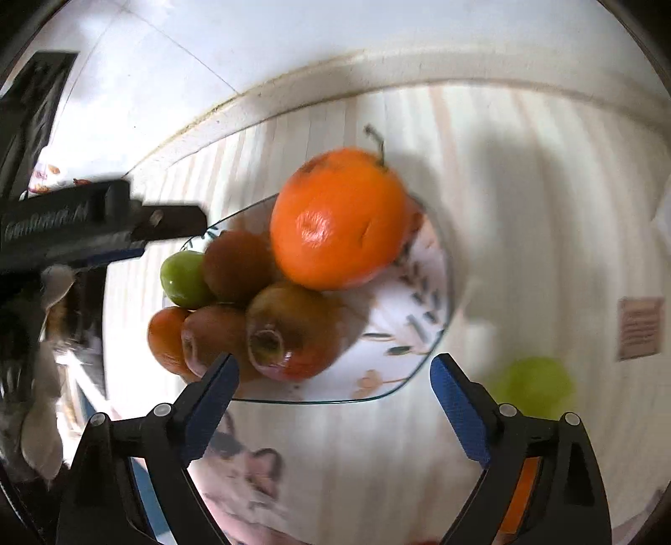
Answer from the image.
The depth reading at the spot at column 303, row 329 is 132mm.
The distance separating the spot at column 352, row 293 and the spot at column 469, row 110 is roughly 196mm.
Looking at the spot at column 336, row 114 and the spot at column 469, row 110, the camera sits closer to the spot at column 469, row 110.
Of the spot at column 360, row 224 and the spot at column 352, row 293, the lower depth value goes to the spot at column 360, row 224.
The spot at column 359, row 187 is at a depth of 108mm.
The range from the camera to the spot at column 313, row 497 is 175mm.
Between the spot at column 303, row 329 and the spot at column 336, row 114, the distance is 212mm.
